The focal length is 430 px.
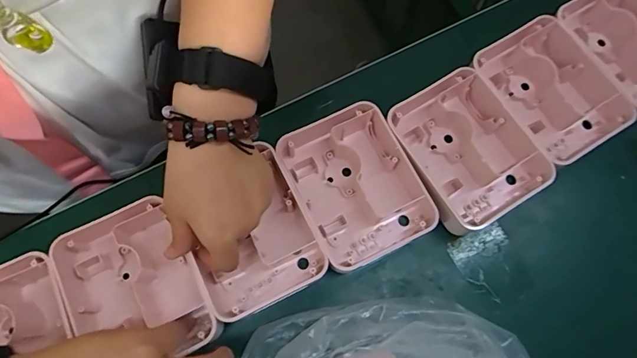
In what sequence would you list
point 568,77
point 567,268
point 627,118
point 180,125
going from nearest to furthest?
point 180,125 → point 627,118 → point 568,77 → point 567,268

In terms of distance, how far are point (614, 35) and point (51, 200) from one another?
58.2cm

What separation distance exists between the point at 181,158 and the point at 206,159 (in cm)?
1.7

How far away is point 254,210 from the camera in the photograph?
0.30 metres

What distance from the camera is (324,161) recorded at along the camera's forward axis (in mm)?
393

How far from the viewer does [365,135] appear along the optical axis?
1.324 ft

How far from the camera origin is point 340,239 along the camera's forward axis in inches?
14.94

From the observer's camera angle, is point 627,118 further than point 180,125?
Yes

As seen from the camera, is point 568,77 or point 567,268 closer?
point 568,77

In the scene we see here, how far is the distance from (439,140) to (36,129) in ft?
1.12

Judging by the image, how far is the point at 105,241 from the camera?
0.37m

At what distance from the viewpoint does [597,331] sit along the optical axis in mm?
616

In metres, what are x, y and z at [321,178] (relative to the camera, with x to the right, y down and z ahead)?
(0.002, 0.000, 0.392)

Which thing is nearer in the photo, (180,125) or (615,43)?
(180,125)

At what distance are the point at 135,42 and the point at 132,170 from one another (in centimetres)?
18.4

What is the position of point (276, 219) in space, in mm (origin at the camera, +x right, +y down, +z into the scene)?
(-38, 37, 382)

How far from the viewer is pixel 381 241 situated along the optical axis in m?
0.38

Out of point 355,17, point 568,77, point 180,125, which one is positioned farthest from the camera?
point 355,17

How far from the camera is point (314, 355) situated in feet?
1.01

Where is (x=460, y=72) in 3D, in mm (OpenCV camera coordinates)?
(131, -99, 395)

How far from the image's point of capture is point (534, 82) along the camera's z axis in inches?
16.19

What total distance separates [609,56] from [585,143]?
106 mm

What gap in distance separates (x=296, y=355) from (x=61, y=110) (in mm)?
258
